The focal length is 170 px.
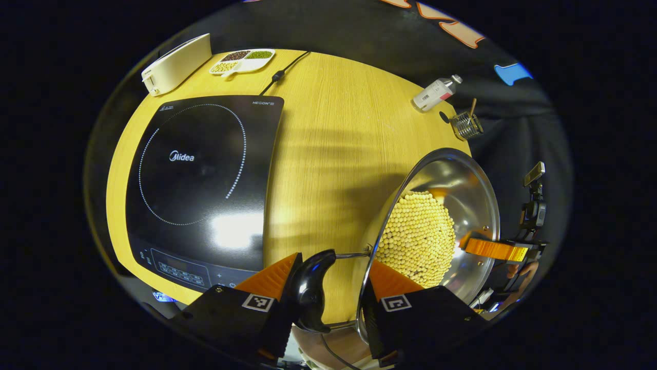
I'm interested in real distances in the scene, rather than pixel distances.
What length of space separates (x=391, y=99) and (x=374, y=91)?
52mm

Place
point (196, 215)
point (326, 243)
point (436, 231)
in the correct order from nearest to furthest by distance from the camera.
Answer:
point (196, 215) < point (436, 231) < point (326, 243)

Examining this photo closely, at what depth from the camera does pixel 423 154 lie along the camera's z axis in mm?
339

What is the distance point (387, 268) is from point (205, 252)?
20.7 cm

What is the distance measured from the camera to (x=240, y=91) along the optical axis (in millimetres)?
250

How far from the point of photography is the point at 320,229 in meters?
0.245

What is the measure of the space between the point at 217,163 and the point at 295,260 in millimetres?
161

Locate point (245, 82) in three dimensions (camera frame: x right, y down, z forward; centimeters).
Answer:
(-18.6, -26.6, 25.5)

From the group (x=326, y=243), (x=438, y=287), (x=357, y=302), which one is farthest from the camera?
(x=326, y=243)

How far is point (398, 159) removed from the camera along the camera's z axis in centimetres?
31.1

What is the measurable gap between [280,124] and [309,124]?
51mm

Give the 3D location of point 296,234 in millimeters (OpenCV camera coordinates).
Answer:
(-48, 79, 234)

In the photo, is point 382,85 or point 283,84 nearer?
point 283,84

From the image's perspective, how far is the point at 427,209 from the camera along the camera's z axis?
0.640ft

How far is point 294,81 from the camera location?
0.285 m

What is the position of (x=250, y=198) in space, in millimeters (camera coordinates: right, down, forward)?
(-93, 13, 179)

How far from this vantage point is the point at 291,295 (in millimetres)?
81

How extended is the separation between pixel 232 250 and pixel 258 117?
203 millimetres

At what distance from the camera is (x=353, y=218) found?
0.863 ft

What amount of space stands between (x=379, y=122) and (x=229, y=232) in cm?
35.5

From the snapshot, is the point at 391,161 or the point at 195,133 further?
the point at 391,161

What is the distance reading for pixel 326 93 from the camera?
299 millimetres

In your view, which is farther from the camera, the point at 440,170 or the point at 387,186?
the point at 387,186
